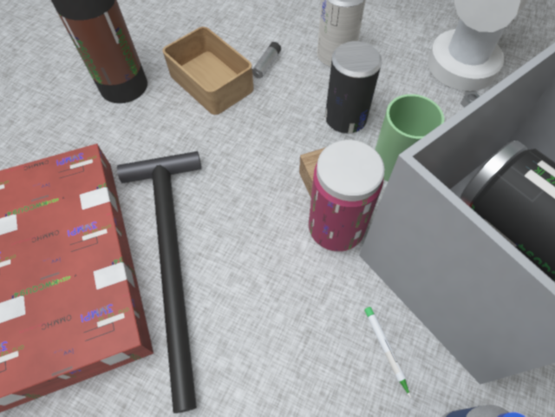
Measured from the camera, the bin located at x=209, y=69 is 70.6 cm away.
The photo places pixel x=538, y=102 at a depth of 53.9 cm.
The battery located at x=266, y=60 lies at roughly 69.2 cm from the camera.
